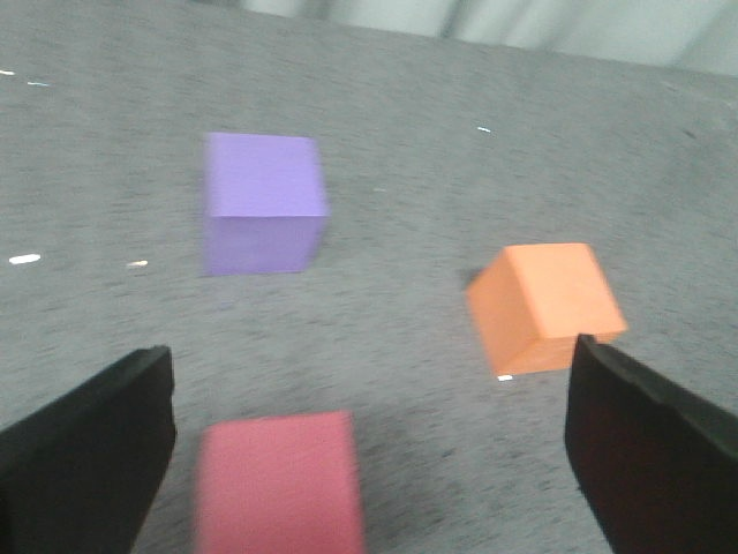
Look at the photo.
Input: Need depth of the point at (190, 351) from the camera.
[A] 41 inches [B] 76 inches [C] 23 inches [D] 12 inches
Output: D
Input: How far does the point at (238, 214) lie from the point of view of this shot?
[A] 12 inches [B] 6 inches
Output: A
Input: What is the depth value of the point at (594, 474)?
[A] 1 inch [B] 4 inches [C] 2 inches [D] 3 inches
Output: B
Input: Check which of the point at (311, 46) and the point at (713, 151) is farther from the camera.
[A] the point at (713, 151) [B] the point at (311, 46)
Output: A
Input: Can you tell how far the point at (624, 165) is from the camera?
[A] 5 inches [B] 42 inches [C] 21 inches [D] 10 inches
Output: C
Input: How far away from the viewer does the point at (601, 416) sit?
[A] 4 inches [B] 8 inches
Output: A
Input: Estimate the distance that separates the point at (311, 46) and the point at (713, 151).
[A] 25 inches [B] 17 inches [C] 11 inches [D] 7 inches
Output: B
